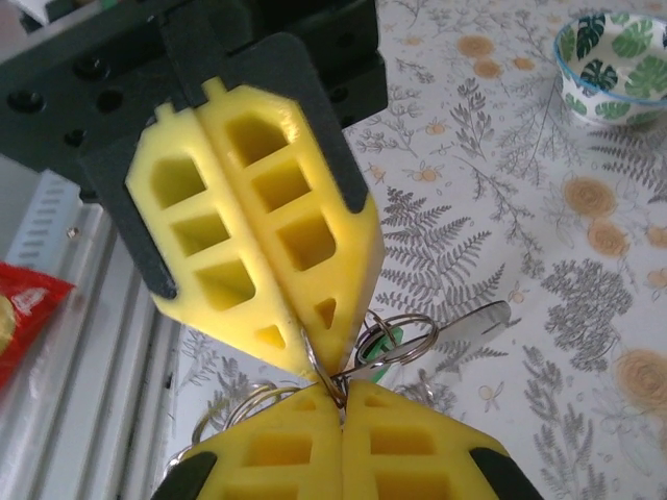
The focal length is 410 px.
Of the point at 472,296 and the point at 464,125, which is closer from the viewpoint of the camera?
the point at 472,296

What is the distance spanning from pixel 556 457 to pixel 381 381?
10.9 cm

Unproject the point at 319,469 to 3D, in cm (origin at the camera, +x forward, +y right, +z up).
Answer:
(5.9, -0.3, -3.2)

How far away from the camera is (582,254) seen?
303mm

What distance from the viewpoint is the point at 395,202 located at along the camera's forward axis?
0.337 metres

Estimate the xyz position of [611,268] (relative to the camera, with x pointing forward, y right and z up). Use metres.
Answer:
(0.296, 0.202, -0.014)

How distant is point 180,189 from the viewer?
0.294ft

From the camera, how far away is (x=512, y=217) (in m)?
0.323

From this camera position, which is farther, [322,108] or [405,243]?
[405,243]

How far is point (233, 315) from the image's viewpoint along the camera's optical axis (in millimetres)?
85

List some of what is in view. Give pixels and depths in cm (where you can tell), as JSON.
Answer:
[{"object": "green-headed key", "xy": [386, 344]}, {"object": "small patterned green bowl", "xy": [615, 52], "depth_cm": 37.9}]

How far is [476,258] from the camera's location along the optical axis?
0.306 metres

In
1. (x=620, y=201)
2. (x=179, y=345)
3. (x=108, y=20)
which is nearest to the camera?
(x=108, y=20)

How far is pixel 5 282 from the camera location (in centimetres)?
29.1

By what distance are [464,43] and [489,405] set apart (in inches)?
14.94

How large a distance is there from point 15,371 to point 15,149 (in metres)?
0.251

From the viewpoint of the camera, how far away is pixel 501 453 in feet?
0.203

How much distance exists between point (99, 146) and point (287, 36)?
0.152 ft
